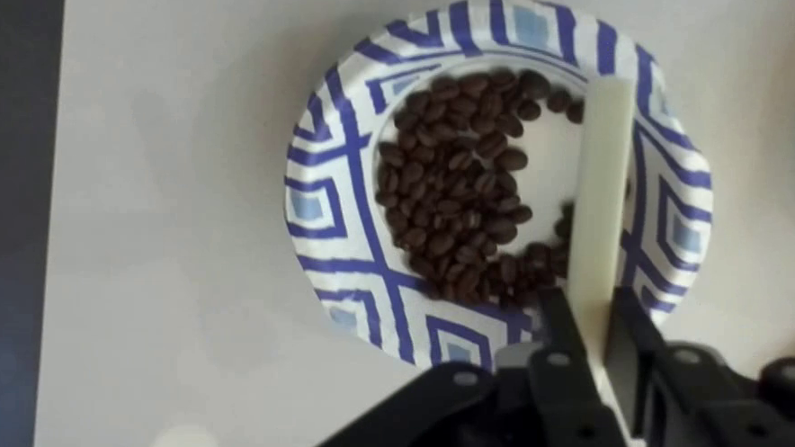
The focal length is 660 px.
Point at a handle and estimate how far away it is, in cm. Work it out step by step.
Location: (602, 195)
Endpoints: (572, 228), (622, 233)
Span in pixels = √((622 − 572)² + (233 − 228)²) = 50 px
True span ≈ 1.1 cm
Depth = focal length × true span / span in pixels = 660 × 1.1 / 50 = 14.5 cm
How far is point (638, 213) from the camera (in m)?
0.244
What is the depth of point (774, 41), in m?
0.221
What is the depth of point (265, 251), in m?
0.286
